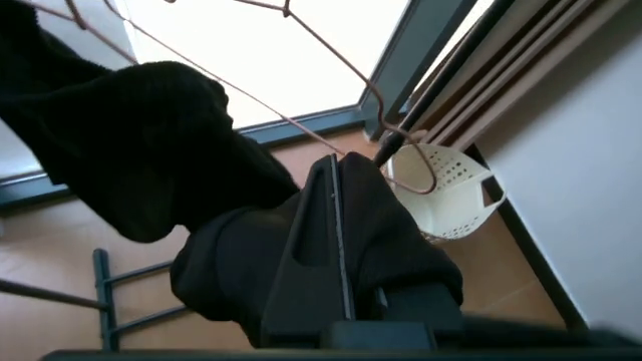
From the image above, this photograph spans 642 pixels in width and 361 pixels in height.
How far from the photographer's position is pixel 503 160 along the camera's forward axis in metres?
1.426

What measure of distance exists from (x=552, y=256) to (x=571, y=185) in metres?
0.332

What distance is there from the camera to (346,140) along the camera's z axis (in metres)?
1.587

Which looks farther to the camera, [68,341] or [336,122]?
[336,122]

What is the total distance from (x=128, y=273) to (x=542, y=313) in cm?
163.0

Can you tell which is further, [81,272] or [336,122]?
[336,122]

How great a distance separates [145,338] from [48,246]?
1.614 ft

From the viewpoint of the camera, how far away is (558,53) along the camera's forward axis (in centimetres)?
97.1

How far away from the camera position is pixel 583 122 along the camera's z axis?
1.079 meters

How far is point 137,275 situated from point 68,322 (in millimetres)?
237

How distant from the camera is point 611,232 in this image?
109.7cm

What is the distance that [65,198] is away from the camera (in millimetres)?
1250

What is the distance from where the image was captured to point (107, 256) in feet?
3.878

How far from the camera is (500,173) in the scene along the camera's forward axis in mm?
1459

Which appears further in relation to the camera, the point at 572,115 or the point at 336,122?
the point at 336,122

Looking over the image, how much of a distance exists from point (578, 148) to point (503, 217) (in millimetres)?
481

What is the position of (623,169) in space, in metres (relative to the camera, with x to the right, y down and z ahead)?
(0.956, -0.030, 1.014)

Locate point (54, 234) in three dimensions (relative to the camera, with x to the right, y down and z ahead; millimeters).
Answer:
(-960, 199, 1182)

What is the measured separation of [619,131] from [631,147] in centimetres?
5.7

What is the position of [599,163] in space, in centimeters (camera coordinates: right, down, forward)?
(93.0, -5.2, 107.0)

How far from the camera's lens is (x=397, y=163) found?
4.455 feet
